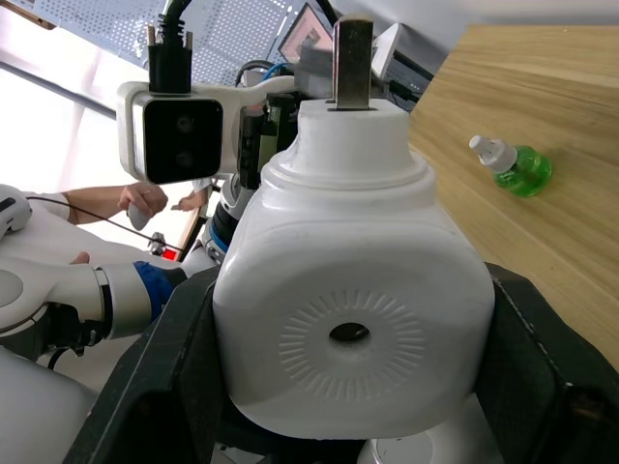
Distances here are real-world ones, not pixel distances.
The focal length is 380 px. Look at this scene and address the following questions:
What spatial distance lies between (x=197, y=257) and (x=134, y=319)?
0.084 metres

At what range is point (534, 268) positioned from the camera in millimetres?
366

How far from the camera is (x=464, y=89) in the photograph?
582 mm

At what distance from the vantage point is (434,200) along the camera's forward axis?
0.079 m

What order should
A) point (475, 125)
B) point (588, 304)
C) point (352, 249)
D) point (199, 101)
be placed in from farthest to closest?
point (475, 125), point (588, 304), point (199, 101), point (352, 249)

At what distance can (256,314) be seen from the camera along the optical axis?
72mm

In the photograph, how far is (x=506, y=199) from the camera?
1.408 ft

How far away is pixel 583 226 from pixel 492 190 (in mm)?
126

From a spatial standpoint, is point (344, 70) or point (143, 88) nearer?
point (344, 70)

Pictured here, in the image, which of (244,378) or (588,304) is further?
(588,304)

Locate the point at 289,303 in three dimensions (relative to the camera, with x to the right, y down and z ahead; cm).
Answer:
(-0.4, 1.3, 7.1)

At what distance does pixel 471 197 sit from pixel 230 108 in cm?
37.9

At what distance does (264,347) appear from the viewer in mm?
76

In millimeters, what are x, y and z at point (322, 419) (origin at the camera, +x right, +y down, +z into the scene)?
(3, 41, 85)

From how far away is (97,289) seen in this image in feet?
0.998

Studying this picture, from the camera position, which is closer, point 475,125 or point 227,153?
point 227,153

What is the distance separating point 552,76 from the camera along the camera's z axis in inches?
17.27

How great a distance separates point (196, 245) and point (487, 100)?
0.437m

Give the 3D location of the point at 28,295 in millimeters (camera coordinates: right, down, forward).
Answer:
(-203, 42, 272)

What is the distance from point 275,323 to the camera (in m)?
0.073

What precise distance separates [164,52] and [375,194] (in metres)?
0.155

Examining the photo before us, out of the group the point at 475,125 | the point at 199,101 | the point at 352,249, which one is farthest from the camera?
the point at 475,125
